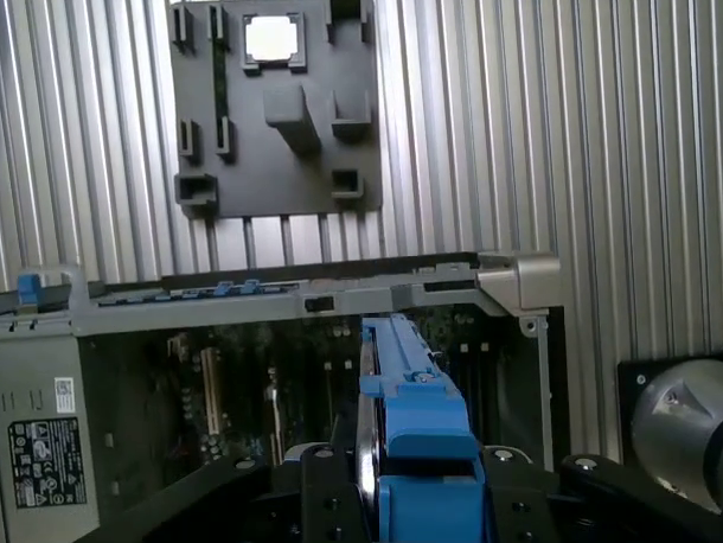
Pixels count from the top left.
How far into the scene is the disk at [410, 404], counting from the camera in meters? Answer: 0.108
How far into the scene is the spot at [114, 72], counting from the camera in meters? Answer: 0.478
How far into the scene is the spot at [263, 264], counting from the camera in meters? Answer: 0.486
How far into the scene is the spot at [690, 346], counting from the camera in meters? Answer: 0.496
How far into the scene is the spot at [639, 59], counting from the camera in meters? Answer: 0.480
How far into the scene is the spot at [436, 196], counting from the camera in meters? Answer: 0.484
Please determine whether the spot at [216, 103] is closer to the camera than the spot at [101, 490]. Yes or no? Answer: no
